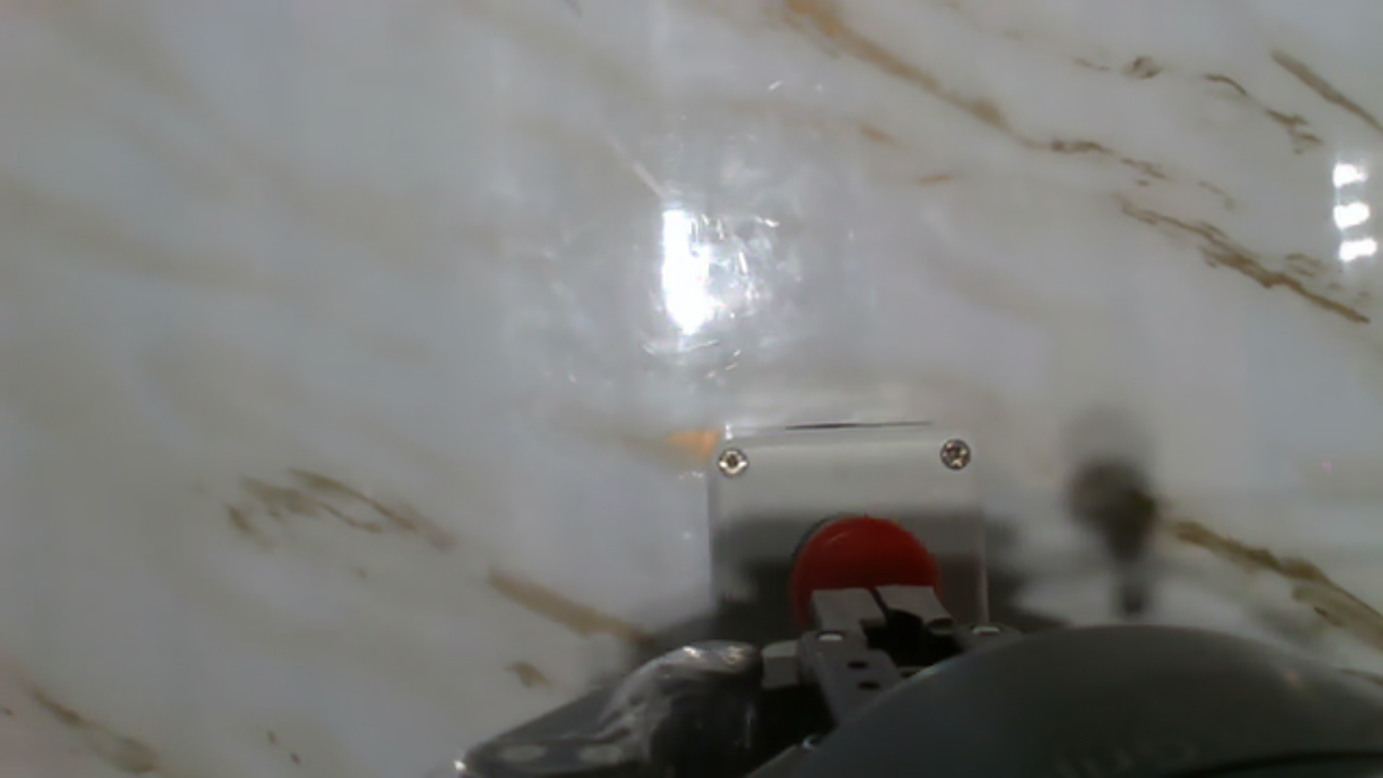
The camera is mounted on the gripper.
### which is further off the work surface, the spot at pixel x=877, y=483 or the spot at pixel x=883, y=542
The spot at pixel x=883, y=542

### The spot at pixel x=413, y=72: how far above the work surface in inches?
0.0 in

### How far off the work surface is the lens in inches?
12.8 in

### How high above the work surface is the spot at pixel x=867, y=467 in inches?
2.6 in

